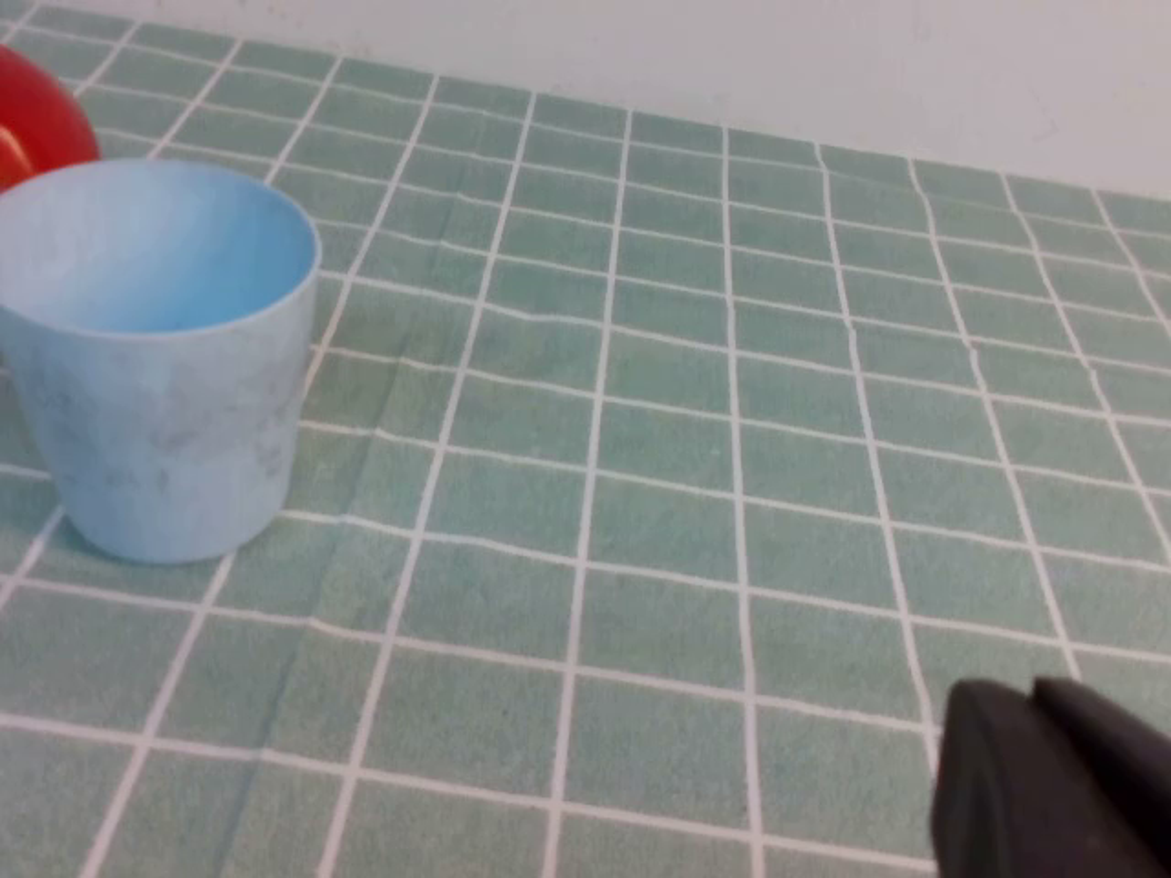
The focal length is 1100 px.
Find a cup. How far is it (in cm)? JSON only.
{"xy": [161, 350], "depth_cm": 24.1}
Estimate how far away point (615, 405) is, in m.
0.38
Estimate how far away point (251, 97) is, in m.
0.51
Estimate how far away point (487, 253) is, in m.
0.44
